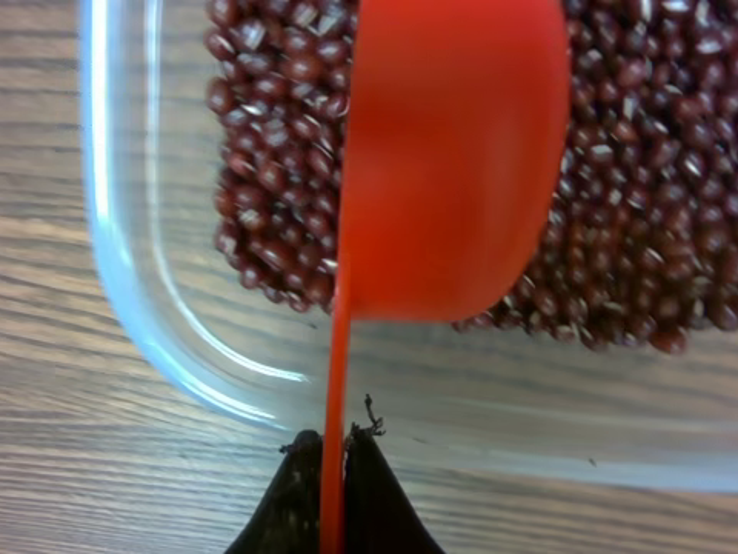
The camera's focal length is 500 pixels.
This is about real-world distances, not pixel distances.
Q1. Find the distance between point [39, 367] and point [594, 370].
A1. 196 mm

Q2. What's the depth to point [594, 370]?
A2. 169 mm

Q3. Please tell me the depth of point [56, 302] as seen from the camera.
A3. 170 mm

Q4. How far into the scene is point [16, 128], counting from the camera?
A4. 156 mm

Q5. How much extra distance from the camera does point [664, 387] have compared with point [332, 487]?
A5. 99 mm

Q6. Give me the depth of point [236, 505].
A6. 188 mm

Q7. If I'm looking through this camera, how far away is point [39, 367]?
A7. 177 mm

